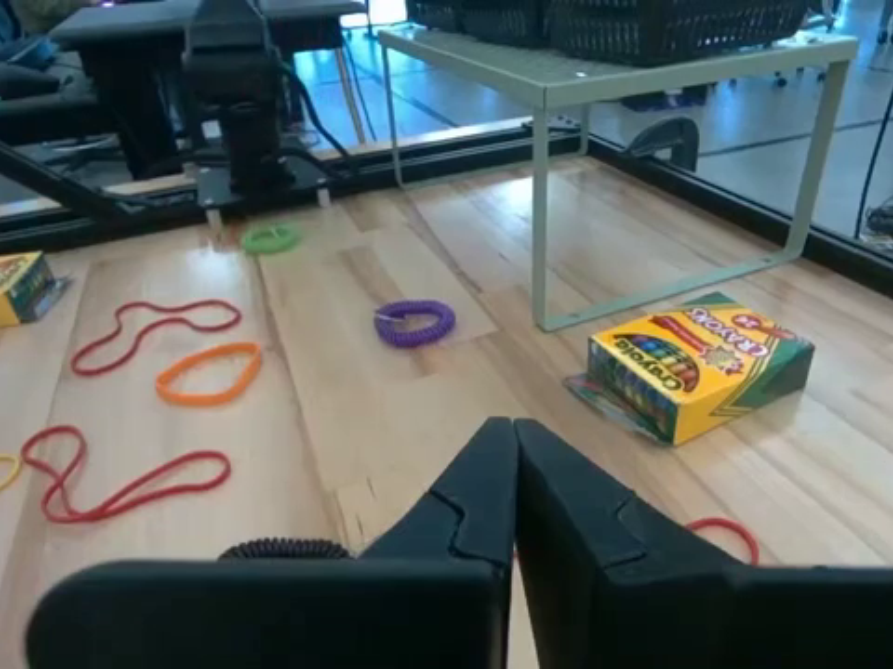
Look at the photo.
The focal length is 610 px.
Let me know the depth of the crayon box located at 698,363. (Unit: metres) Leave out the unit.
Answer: 0.313
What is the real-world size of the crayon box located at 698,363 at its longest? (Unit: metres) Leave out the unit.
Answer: 0.107
